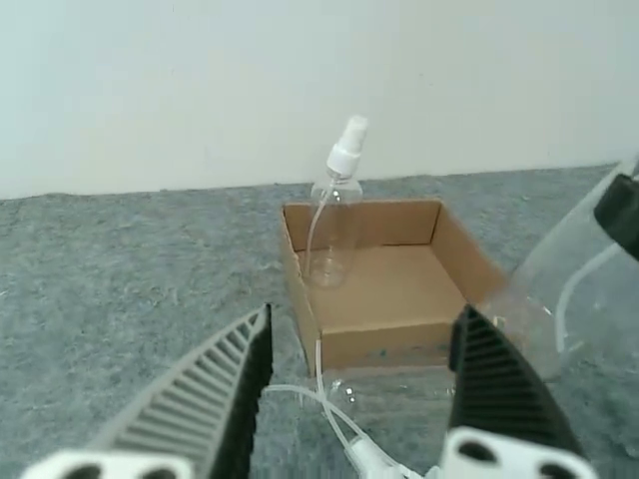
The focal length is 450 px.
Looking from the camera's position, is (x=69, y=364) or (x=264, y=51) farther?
(x=264, y=51)

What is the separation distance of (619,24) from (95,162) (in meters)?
0.639

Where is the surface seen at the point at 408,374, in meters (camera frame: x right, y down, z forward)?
(0.066, 0.096, 0.325)

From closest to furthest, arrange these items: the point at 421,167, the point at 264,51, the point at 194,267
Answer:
the point at 194,267, the point at 264,51, the point at 421,167

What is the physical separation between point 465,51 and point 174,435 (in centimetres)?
53.9

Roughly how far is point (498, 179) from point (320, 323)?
15.37 inches

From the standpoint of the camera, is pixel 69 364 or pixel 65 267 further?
pixel 65 267

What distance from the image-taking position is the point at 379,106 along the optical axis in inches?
20.68

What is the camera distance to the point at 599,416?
317mm

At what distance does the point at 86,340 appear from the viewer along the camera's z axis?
0.323 meters

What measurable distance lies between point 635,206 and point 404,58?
1.419ft

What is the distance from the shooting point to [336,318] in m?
0.366

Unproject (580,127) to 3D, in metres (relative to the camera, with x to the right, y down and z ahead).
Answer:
(0.371, -0.162, 0.639)

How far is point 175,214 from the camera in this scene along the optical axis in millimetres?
469

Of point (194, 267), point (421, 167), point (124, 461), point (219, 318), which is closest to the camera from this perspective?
point (124, 461)

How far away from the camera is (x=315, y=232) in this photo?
0.386m

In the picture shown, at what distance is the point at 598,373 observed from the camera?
35.1 cm

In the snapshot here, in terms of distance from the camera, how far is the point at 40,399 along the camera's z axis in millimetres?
281

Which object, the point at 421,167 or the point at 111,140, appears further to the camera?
the point at 421,167

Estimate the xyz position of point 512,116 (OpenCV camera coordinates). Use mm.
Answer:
(255, -165, 591)

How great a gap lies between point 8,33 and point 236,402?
0.435 m

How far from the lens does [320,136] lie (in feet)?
1.723

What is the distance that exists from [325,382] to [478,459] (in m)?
0.246
